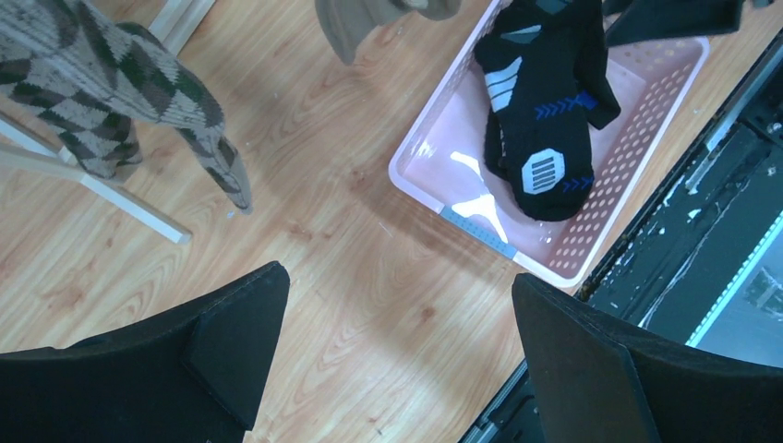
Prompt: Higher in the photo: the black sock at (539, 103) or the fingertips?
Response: In the photo, the black sock at (539, 103) appears higher than the fingertips.

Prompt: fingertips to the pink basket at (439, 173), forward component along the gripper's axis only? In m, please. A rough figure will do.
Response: Estimated 0.26 metres.

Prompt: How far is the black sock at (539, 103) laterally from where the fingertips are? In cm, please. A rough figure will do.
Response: Should be 14 centimetres right.

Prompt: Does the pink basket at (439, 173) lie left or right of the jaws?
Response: Confirmed: right.

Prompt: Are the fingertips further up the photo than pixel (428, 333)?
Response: Yes.

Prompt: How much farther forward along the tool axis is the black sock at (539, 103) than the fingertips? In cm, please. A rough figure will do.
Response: 27 centimetres.

